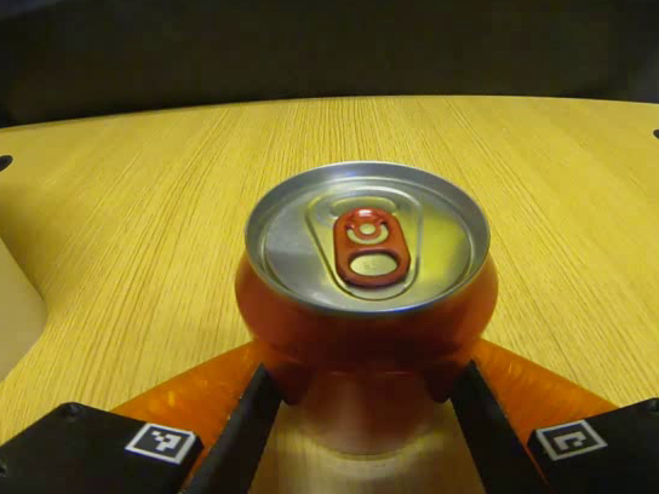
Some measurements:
How much more distant than the can located at (367, 274) is the point at (500, 195)?
0.184 metres.

distance from camera to the point at (221, 177)?
0.314 metres.

What's the distance between the can located at (367, 274) and the point at (307, 375)?
0.035 metres.

Which is at less depth: the point at (551, 222) or the point at (307, 375)?
The point at (307, 375).

Is it the point at (47, 222) or the point at (592, 104) that's closer to the camera?
The point at (47, 222).

